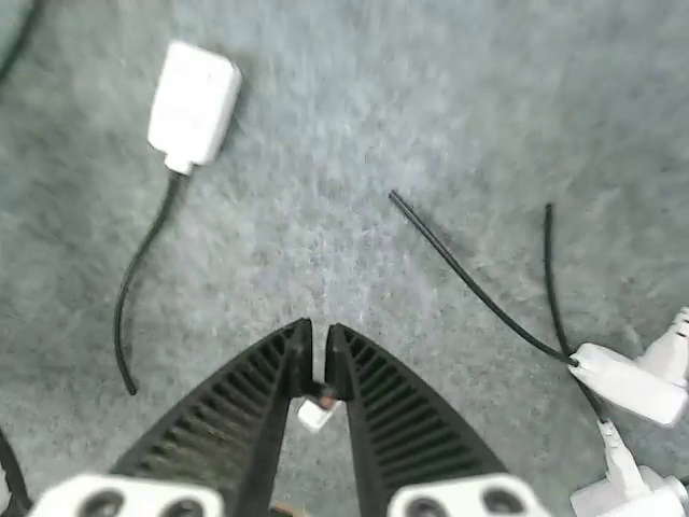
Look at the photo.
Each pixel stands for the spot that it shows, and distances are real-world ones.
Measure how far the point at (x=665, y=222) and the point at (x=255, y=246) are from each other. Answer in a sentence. The point at (x=665, y=222) and the point at (x=255, y=246) are 8.6 inches apart.
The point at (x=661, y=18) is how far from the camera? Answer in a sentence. In this image, the depth of the point at (x=661, y=18) is roughly 9.6 inches.
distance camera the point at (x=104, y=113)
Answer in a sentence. Relative to the camera, the point at (x=104, y=113) sits at a depth of 10.1 inches.
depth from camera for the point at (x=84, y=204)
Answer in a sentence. The point at (x=84, y=204) lies at roughly 10.2 inches from the camera.
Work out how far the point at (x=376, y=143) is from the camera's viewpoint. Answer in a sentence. In this image, the depth of the point at (x=376, y=143) is roughly 9.9 inches.
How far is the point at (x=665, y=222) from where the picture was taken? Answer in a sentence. The depth of the point at (x=665, y=222) is 10.2 inches.
